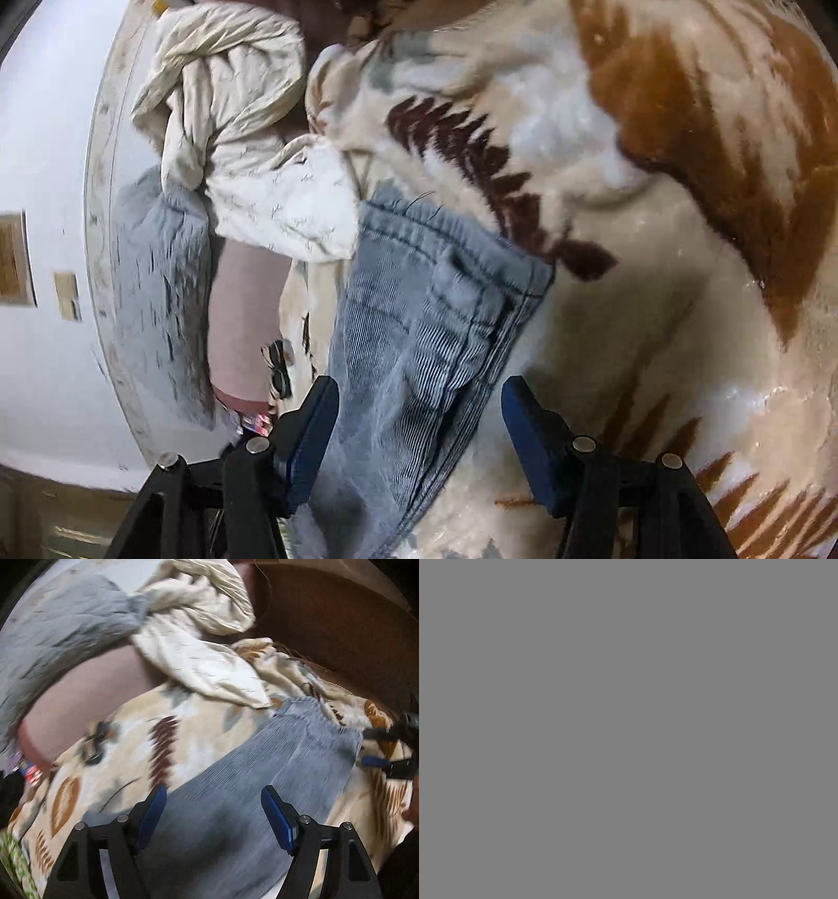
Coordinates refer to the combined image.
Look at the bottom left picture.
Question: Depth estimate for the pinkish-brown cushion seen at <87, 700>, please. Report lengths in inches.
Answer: About 12.3 in

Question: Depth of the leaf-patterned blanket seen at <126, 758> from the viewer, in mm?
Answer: About 268 mm

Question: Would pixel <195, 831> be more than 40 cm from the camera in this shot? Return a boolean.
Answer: False

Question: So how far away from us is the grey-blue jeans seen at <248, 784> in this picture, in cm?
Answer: About 20.1 cm

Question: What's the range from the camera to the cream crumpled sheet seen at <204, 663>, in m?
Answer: About 0.330 m

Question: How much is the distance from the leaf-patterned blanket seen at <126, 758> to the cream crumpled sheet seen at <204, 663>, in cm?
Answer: About 25.8 cm

